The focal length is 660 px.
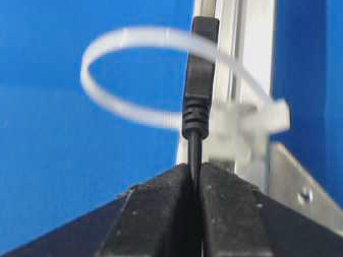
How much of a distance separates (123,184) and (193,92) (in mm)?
79

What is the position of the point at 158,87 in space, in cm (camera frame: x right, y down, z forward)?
(-0.5, -1.6, 25.5)

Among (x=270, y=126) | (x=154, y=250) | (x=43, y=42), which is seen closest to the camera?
(x=154, y=250)

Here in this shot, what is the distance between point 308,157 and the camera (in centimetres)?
23.9

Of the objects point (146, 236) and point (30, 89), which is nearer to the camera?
point (146, 236)

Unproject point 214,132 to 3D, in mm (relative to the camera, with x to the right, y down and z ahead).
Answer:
(13, 1, 207)

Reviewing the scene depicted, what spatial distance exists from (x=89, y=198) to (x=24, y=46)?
2.87 inches

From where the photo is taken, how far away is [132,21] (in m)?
0.272

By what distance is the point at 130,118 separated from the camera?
0.247 m

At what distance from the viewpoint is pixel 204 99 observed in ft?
0.544

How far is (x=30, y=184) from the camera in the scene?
23.7 centimetres

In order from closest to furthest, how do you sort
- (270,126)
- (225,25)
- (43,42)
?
(270,126) < (225,25) < (43,42)

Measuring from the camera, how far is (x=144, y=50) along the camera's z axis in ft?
0.867

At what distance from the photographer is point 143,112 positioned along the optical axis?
0.796 ft

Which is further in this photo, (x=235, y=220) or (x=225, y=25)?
(x=225, y=25)

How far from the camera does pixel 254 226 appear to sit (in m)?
0.098

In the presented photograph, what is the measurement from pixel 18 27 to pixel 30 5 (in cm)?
1.2

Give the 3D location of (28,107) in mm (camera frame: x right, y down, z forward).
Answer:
(-54, -8, 253)

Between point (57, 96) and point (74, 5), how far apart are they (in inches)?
1.74

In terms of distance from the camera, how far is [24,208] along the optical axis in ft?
0.764

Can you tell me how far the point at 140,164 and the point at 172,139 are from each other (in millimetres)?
15

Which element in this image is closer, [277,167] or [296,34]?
[277,167]
